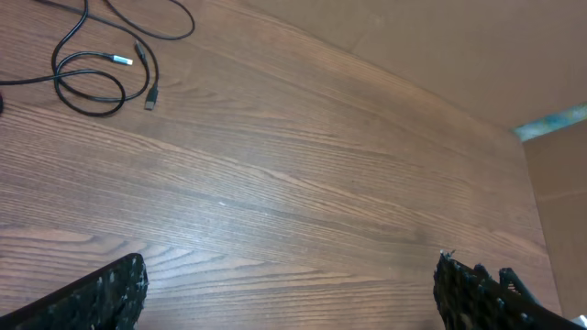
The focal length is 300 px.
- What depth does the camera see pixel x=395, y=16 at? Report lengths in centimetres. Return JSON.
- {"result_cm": 66.6}
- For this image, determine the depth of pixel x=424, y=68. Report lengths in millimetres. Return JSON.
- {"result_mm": 795}
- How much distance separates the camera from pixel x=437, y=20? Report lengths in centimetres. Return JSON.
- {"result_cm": 66.4}
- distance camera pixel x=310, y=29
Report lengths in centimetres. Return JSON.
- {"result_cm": 71.6}
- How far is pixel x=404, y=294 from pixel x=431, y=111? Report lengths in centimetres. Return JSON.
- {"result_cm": 51.4}
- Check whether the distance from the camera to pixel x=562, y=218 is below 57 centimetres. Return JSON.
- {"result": false}
